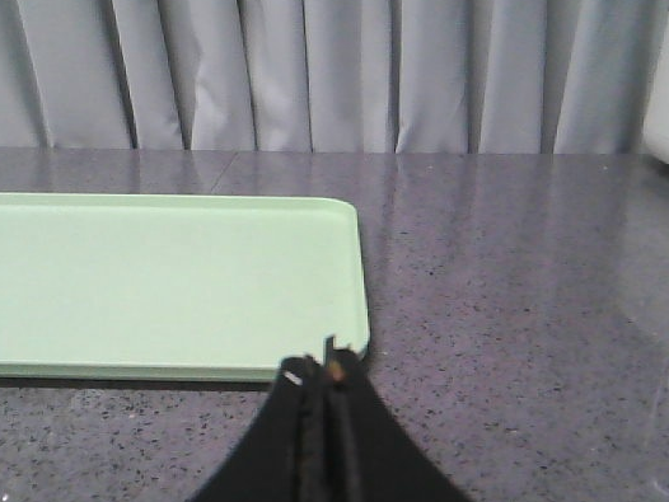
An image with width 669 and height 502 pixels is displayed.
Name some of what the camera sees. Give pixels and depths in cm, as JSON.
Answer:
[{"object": "light-green tray", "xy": [124, 276], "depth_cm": 40.2}]

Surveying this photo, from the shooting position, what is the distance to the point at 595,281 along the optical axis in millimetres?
416

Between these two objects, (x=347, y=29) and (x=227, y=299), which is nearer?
(x=227, y=299)

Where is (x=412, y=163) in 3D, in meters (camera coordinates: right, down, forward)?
(0.088, -0.099, 0.705)

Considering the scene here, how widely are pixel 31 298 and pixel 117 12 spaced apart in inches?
18.00

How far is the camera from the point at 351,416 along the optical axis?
0.090 m

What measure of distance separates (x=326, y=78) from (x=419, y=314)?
420 mm

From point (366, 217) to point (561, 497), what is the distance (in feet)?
1.038

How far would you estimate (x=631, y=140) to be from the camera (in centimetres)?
74.3

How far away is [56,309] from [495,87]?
0.538 m

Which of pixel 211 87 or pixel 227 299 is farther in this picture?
pixel 211 87

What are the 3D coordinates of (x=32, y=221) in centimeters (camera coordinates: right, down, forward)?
(-24.1, -2.3, 49.3)

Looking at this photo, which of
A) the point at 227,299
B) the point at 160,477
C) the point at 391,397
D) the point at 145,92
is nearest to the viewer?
the point at 160,477

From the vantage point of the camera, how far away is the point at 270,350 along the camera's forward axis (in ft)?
1.066

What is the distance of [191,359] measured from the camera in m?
0.314

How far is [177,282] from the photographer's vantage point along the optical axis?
0.394 m

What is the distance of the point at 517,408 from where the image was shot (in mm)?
288

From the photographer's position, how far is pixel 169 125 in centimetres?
75.6
